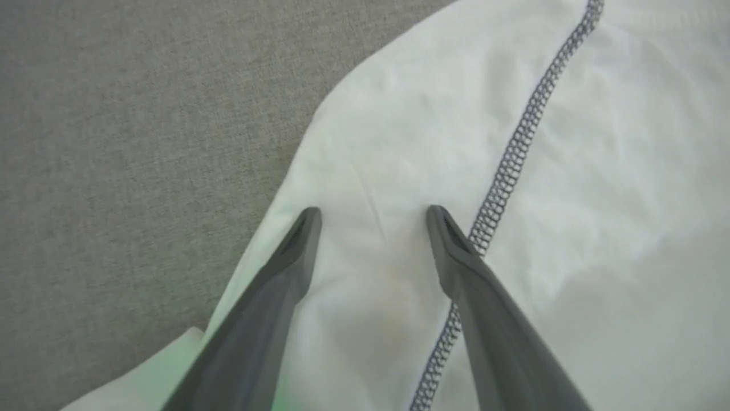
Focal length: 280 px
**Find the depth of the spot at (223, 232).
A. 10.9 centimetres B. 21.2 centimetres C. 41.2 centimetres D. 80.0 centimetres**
A

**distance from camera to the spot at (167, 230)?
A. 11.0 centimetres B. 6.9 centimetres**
A

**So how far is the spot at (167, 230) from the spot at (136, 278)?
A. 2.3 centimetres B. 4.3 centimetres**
A

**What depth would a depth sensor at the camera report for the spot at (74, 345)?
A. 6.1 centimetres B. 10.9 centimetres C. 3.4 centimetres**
B

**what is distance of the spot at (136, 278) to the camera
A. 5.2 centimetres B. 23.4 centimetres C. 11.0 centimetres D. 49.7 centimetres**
C

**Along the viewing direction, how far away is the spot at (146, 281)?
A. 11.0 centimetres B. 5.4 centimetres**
A

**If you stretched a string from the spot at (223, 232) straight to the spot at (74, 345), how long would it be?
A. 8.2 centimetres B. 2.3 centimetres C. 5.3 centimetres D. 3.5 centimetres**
A

